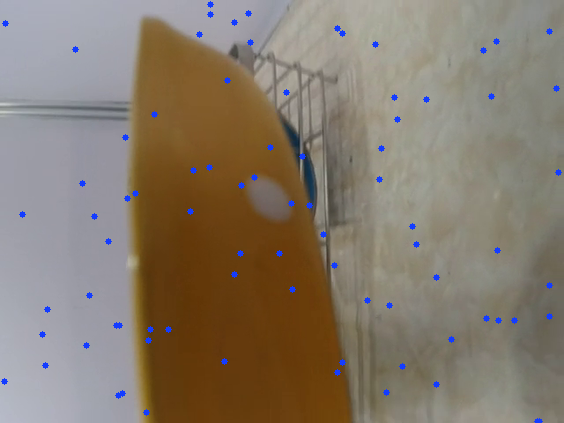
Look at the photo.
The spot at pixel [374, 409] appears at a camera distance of 38 cm.
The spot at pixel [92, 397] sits 80 cm from the camera.
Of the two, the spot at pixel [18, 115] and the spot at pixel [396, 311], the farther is the spot at pixel [18, 115].
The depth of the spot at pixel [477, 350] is 27 cm.
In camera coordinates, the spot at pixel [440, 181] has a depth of 31 cm.
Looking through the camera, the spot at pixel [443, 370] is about 30 cm away.
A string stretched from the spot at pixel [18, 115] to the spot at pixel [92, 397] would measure 59 cm.
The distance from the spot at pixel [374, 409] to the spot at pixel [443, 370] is 11 cm.
